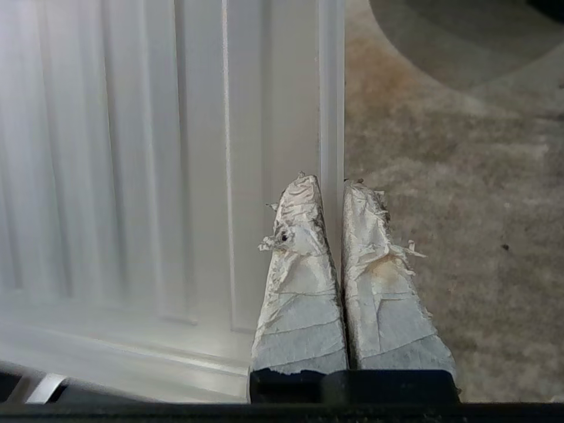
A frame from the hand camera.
Tell me which of the spot at pixel (353, 90) and the spot at pixel (536, 264) is more distant from the lens. Format: JSON
=> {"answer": "spot at pixel (353, 90)"}
Tell me which of the spot at pixel (544, 228) and the spot at pixel (409, 174) is more distant from the lens. Format: JSON
=> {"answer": "spot at pixel (409, 174)"}
What's the distance to the spot at pixel (466, 316) from the camera position (centimeters)? Format: JSON
=> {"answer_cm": 67.7}
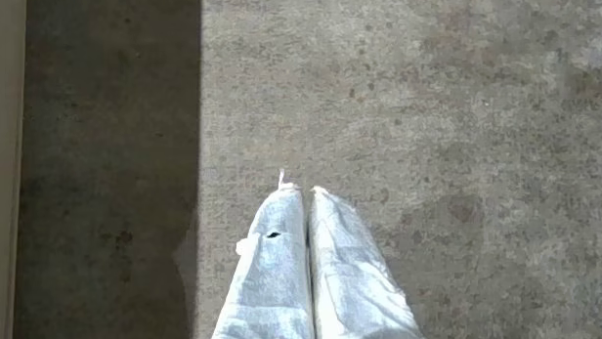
What's the distance to the spot at pixel (57, 114) from the camera position (centimeters)? Format: JSON
=> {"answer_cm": 62.2}
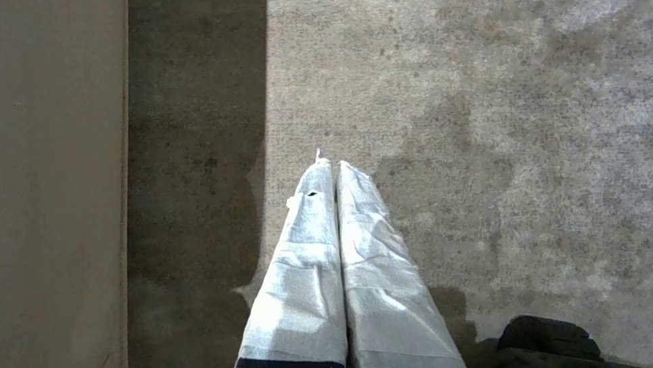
What's the distance to the spot at pixel (519, 133) from the camera position (centimeters)? Format: JSON
=> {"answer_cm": 61.3}
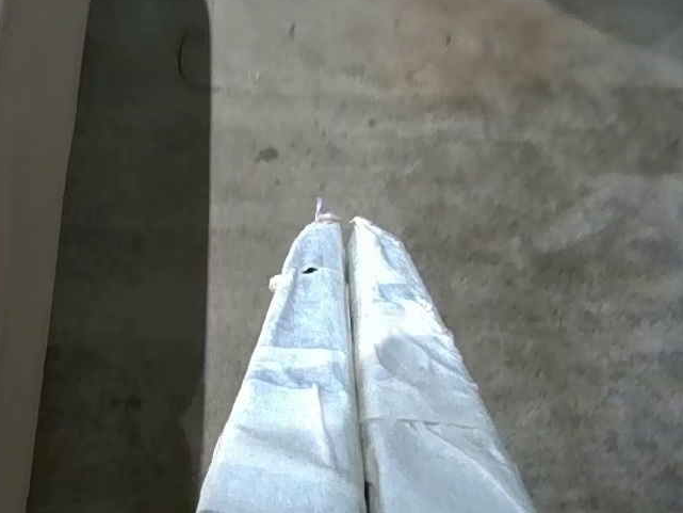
What's the distance to the spot at pixel (616, 203) from the camera position (centimeters)? Format: JSON
=> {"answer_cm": 89.4}
